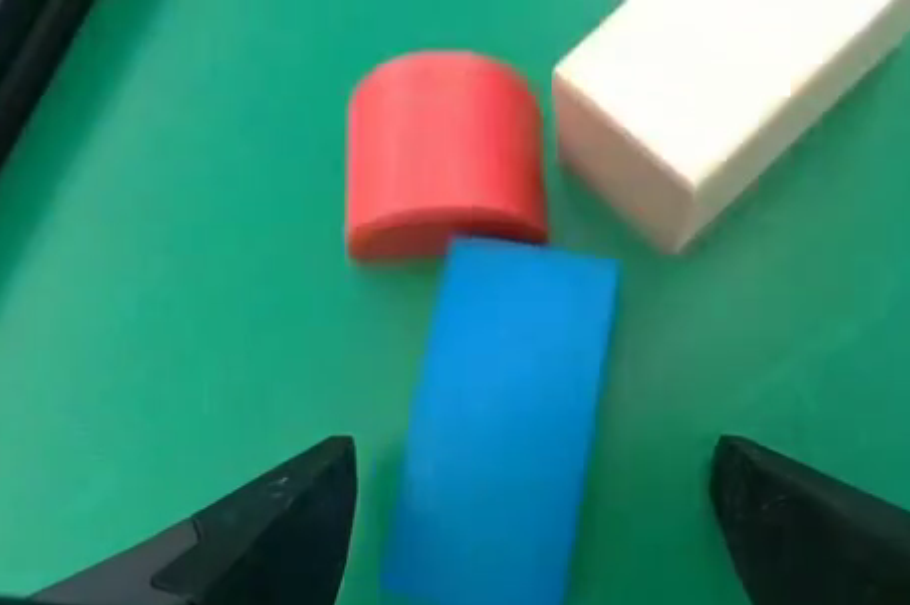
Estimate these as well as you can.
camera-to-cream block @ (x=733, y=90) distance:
8.8 cm
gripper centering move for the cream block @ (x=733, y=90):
2.5 cm right, 6.1 cm up
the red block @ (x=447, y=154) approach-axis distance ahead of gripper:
1.3 cm
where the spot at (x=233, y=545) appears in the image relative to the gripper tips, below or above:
below
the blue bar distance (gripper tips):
2.0 cm
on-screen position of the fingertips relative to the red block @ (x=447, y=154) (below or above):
below
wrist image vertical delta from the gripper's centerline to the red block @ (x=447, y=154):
5.2 cm up
